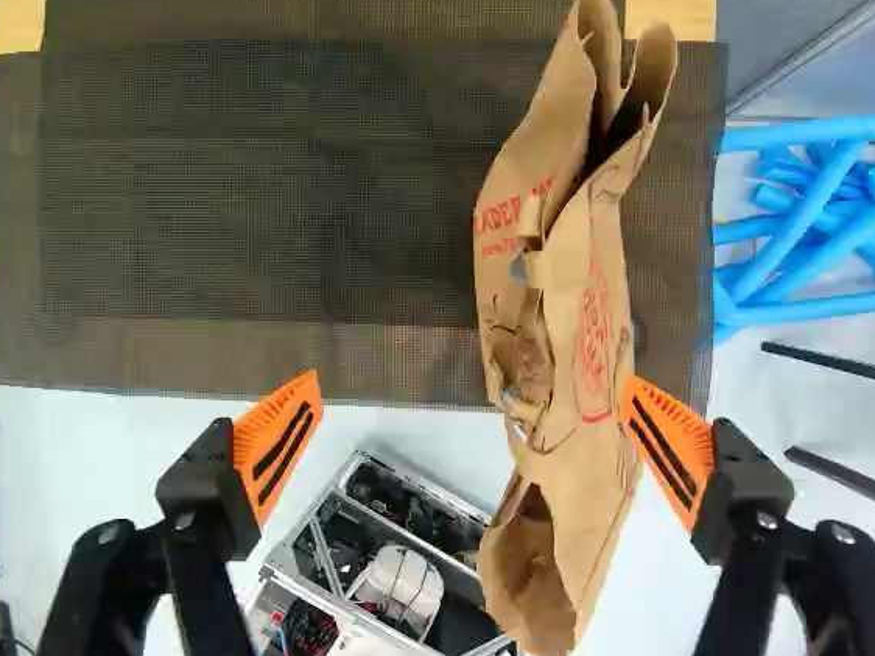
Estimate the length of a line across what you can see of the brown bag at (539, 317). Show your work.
Real size ≈ 19.3 cm
Opposite edges: (478, 312), (630, 326)
Size in the image = √((630 - 478)² + (326 - 312)²) = 153 px
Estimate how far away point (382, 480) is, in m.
1.003
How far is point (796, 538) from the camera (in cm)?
10.3
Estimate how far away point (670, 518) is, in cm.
117.5
